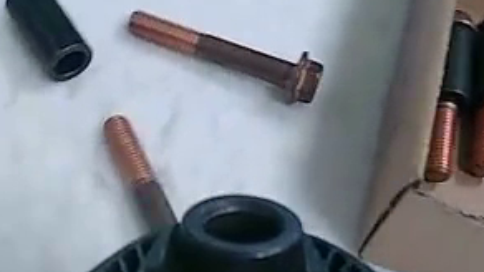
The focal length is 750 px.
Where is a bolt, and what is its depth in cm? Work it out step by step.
Position in the image: (299, 78)
Endpoints: (135, 36), (317, 82)
Apparent size = sqrt((317 - 135)^2 + (82 - 36)^2) = 188 px
Physical size ≈ 7.1 cm
Distance from the camera = focal length * physical size / apparent size = 750 * 7.1 / 188 = 28.3 cm
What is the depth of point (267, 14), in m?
0.302
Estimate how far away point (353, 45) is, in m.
0.300
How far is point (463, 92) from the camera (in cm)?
27.2
